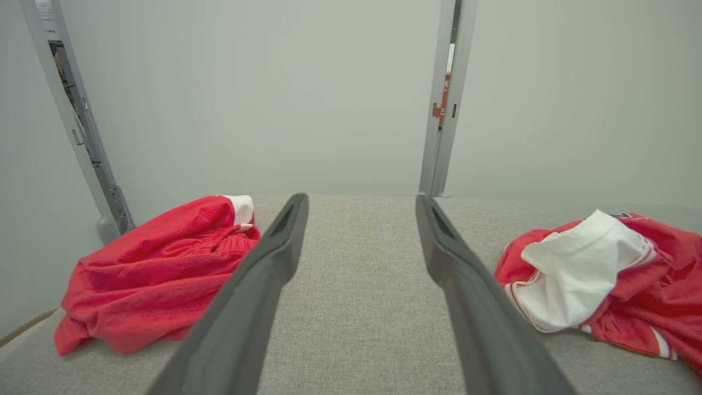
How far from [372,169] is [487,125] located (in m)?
0.331

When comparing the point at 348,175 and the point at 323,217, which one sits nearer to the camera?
the point at 323,217

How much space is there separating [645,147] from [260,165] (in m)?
1.101

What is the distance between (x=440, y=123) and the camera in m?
0.721

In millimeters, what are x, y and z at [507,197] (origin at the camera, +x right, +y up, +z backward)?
(473, -24, -792)

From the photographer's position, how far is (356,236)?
365 mm

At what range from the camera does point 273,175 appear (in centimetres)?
79.8

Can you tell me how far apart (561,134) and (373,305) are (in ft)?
2.480

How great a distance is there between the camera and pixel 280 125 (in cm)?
73.4

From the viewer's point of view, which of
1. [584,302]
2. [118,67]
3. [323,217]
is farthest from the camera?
[118,67]

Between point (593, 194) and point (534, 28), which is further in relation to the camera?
point (593, 194)

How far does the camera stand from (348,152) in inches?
29.87

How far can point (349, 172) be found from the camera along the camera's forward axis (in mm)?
784

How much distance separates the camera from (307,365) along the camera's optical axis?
0.215 m

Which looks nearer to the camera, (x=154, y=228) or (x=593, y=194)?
(x=154, y=228)

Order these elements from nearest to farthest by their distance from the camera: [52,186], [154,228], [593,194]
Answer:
[154,228] < [52,186] < [593,194]

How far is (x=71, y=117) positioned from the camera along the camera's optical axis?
0.544 meters

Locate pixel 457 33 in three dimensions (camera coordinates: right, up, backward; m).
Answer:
(0.259, 0.375, -0.630)

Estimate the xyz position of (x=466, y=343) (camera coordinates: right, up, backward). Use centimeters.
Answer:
(2.8, -3.7, -6.3)

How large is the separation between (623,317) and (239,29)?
2.745 ft

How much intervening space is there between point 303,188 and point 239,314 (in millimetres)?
754

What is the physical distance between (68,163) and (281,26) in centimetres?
56.1

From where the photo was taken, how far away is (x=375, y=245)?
1.139ft
